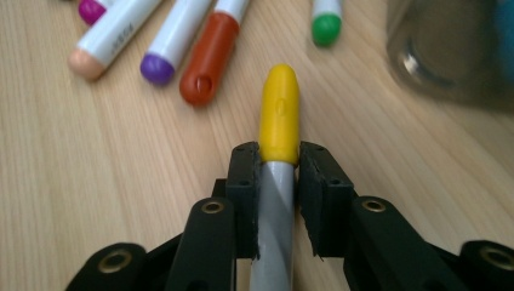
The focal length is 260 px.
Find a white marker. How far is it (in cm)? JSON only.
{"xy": [170, 45], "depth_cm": 12.0}
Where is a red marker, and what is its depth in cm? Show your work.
Location: (200, 80)
Edges: (197, 42), (229, 56)
Apparent span = sqrt((229 - 197)**2 + (56 - 42)**2) = 35 px
Real span ~ 1.5 cm
Distance from the camera = focal length * real span / apparent span = 260 * 1.5 / 35 = 11.1 cm
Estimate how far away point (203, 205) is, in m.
0.068
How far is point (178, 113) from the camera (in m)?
0.125
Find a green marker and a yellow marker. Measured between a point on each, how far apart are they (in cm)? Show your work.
Green marker: pixel (331, 22), depth ~ 12.6 cm
Yellow marker: pixel (279, 136), depth ~ 9.0 cm
Offset across the image ~ 6.3 cm
Depth offset = 12.6 - 9.0 = 3.6 cm
Straight-line distance = sqrt(offset across the image**2 + depth offset**2) = sqrt(6.3**2 + 3.6**2) = 7.3 cm
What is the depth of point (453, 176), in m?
0.113
